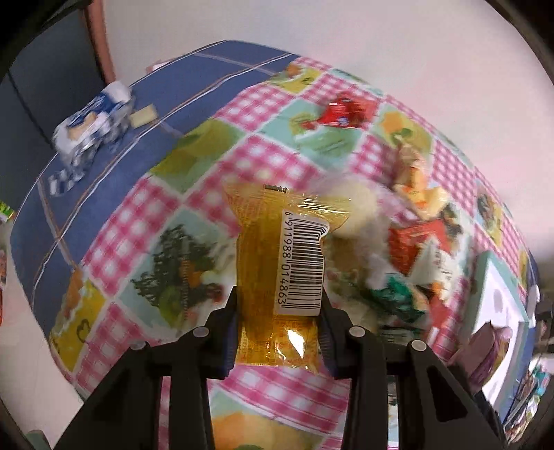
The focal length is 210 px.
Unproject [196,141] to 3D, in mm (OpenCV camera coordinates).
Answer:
(-96, -117, 226)

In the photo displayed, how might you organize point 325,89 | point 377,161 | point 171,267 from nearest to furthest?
point 171,267, point 377,161, point 325,89

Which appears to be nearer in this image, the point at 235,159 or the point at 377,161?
the point at 235,159

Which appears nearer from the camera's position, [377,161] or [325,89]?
[377,161]

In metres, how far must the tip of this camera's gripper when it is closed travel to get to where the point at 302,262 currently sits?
0.05

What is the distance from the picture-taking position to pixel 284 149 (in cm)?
23.4

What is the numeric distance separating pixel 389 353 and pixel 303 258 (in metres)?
0.06

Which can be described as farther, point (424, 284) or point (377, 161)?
point (377, 161)

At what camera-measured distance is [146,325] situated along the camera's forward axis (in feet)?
0.50

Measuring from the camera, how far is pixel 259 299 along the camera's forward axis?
91 mm

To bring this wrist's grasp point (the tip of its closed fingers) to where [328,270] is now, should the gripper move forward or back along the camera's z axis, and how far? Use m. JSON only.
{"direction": "forward", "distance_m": 0.061}

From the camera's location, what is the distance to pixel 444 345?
174mm

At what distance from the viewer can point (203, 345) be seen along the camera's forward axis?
7.0 centimetres

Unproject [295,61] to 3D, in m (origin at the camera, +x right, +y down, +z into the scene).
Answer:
(0.039, -0.360, 0.323)

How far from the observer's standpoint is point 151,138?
0.22m

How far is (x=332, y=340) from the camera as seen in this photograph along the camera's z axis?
7.3 centimetres

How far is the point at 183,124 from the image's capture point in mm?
235

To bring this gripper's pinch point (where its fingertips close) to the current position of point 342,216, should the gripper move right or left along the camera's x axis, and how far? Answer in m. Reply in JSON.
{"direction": "right", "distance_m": 0.038}

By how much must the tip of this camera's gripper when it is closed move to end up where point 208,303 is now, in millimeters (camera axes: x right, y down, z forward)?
(-57, 20, 38)

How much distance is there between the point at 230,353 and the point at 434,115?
19.58 inches

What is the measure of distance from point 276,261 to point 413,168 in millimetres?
216

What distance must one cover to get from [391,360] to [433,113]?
464 millimetres

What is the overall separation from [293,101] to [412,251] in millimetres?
263

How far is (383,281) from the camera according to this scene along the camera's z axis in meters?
0.15

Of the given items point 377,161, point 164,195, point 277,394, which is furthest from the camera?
point 377,161

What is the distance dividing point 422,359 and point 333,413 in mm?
149

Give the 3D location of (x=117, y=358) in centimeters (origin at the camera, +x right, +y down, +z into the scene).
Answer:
(-14.9, 11.3, 13.4)
